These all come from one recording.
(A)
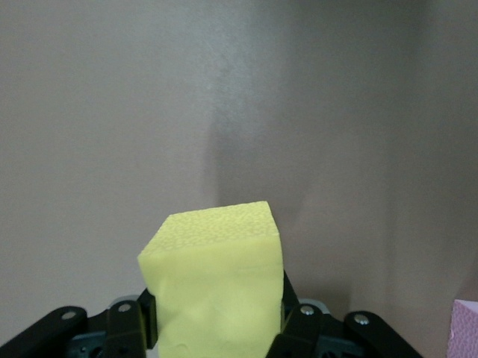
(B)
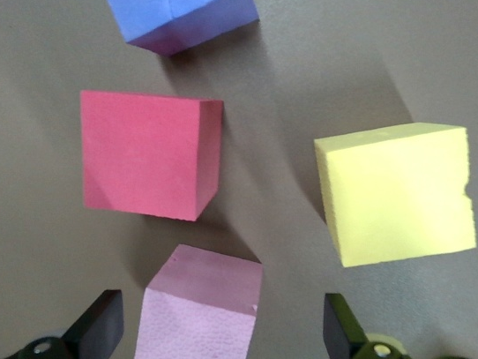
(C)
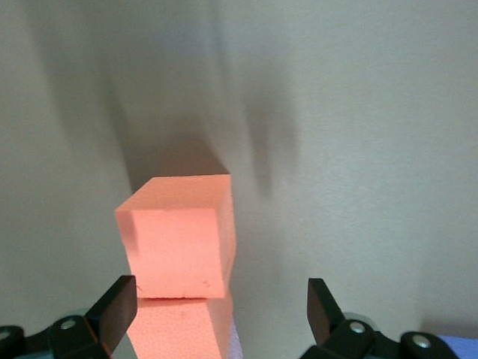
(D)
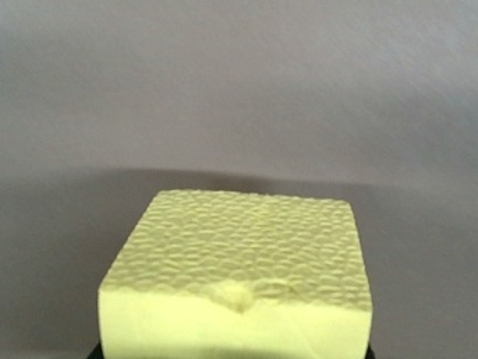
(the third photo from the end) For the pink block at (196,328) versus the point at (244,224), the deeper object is the point at (244,224).
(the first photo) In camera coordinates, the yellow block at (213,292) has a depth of 119 millimetres.
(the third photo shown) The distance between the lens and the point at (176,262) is 159 millimetres.
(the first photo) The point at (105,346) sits 86 millimetres from the camera.
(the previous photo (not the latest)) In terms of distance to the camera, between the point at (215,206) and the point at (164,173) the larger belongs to the point at (164,173).
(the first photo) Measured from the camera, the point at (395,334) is 98 millimetres away.
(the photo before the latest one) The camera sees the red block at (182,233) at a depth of 153 millimetres.
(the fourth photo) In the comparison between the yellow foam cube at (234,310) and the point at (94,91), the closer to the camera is the yellow foam cube at (234,310).
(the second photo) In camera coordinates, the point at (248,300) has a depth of 188 millimetres.
